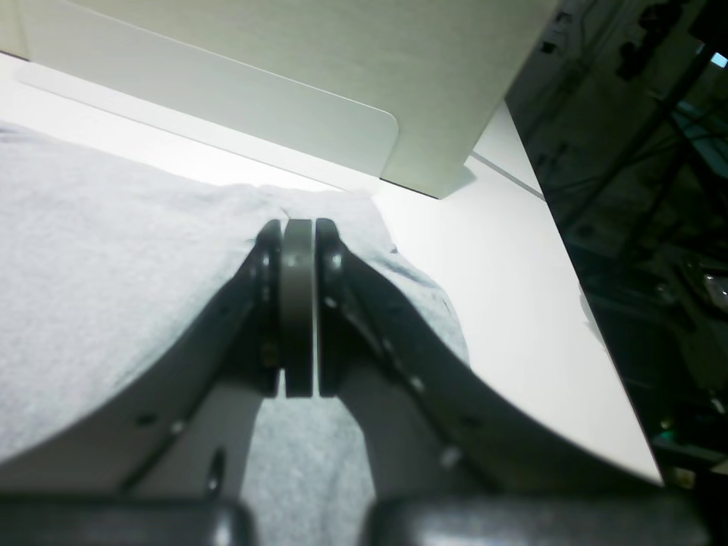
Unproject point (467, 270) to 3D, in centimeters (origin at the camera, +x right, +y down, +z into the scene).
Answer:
(13.2, -0.3, 54.7)

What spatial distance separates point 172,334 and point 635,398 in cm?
50.3

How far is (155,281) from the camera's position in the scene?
374mm

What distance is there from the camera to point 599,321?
0.572 m

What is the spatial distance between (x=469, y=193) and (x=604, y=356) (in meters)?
0.306

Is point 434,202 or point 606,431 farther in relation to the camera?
point 434,202

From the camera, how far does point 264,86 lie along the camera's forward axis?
1.736 ft

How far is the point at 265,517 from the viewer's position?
283 mm

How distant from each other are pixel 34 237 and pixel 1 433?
0.184 meters

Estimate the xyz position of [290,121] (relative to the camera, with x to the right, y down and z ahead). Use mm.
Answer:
(-102, -206, 561)

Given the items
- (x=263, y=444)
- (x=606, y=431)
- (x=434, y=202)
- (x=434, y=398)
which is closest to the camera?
(x=434, y=398)

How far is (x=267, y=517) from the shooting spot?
28.4cm

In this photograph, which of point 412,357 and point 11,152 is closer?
point 412,357

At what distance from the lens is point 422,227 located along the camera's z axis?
22.65 inches

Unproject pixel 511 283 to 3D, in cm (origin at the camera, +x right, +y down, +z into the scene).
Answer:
(19.2, 1.4, 56.2)

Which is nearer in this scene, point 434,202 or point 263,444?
point 263,444

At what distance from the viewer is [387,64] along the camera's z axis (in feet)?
1.624

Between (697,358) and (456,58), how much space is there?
44.2cm

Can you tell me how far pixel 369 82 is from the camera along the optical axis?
51.1 cm

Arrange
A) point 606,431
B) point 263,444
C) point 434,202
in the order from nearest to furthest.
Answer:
point 263,444 < point 606,431 < point 434,202

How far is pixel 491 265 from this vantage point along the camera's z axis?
0.574 metres

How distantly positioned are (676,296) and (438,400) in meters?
0.646

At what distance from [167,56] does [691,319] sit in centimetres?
73.2
